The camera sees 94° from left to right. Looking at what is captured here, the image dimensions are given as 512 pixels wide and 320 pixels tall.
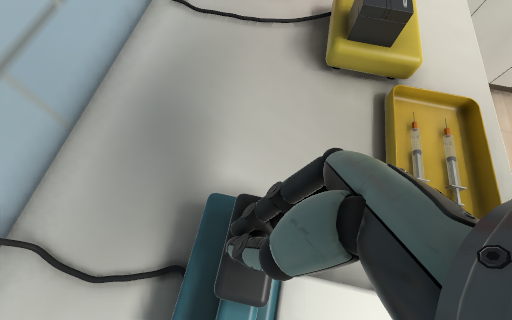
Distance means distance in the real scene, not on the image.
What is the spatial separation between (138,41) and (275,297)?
0.41 meters

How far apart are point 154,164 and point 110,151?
0.06 meters

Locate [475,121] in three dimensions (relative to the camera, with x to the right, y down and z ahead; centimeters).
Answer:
(29.9, -5.2, 32.4)

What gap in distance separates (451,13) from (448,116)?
0.822ft

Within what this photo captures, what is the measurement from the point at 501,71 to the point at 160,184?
1883 mm

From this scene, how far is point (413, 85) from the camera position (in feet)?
1.21

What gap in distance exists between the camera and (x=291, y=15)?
422 millimetres

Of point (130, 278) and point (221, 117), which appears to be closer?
point (130, 278)

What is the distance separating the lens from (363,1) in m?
0.29

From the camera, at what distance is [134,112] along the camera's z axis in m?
0.33

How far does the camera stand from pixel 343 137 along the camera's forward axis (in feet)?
1.06

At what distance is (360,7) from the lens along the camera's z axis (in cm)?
29.5

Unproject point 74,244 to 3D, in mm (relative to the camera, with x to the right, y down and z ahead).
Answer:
(-194, 90, 254)

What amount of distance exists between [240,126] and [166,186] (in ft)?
0.40

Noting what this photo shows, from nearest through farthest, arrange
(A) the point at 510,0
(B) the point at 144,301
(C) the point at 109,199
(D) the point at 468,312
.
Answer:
(D) the point at 468,312, (B) the point at 144,301, (C) the point at 109,199, (A) the point at 510,0

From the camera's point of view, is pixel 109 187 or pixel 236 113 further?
pixel 236 113

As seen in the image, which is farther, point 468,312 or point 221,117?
point 221,117

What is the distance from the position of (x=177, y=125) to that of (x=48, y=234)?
0.607 ft

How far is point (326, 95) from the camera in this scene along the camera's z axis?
35.2 centimetres

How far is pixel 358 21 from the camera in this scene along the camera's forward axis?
0.995 feet

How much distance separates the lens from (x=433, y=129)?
1.088ft

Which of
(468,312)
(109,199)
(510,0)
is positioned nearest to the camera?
(468,312)

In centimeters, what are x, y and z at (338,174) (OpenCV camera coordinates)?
(3.2, 0.6, 9.3)
